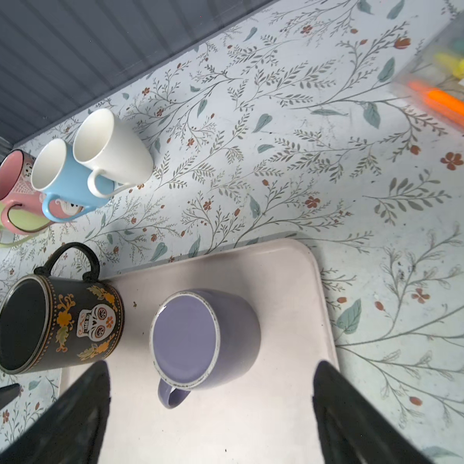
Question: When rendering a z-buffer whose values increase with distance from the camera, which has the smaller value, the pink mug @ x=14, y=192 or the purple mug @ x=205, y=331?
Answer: the purple mug

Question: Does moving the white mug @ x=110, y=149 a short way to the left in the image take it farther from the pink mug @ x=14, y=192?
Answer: no

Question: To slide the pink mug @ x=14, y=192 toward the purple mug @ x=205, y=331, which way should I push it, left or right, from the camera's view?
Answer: right

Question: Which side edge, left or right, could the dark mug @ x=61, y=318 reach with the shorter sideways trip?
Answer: left

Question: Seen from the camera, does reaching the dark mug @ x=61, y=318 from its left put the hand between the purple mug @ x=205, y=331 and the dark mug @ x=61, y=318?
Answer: no

